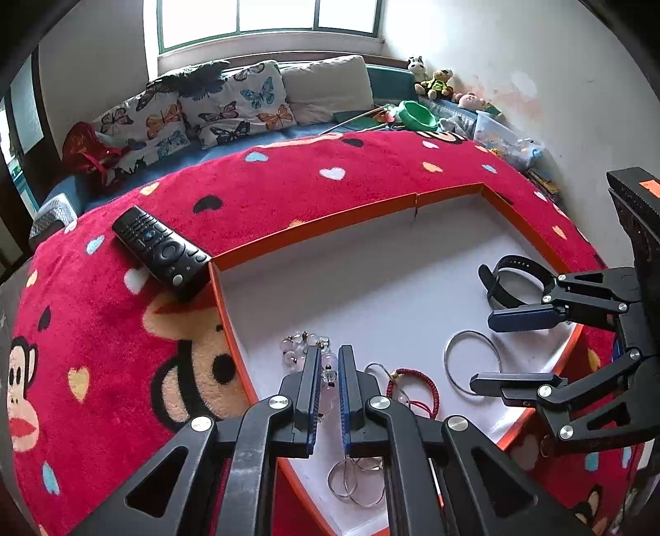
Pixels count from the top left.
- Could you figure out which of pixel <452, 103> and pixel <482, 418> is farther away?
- Pixel <452, 103> sits farther back.
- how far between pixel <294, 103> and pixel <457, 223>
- Looks like 147.6 centimeters.
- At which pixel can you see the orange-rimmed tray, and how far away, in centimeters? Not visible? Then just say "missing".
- <314, 243>, 19.1 centimeters
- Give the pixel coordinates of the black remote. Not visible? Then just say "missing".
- <163, 248>
